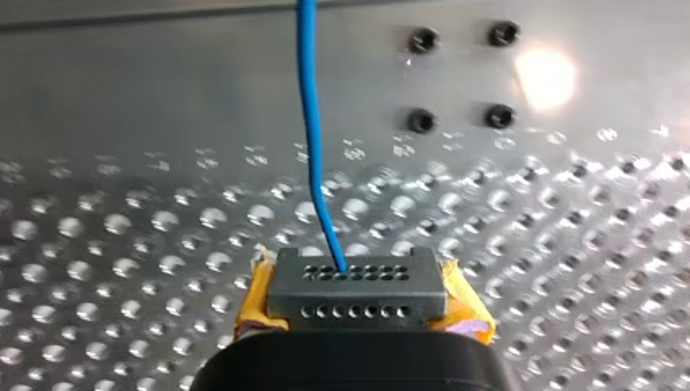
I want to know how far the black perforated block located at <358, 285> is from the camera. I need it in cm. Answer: 11.8
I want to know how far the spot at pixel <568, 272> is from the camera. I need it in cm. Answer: 21.3
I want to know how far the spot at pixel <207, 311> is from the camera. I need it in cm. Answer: 21.8
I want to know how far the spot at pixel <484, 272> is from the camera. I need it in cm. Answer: 21.3
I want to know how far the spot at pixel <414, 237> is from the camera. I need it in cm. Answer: 20.8
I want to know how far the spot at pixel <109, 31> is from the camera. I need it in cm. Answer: 18.5
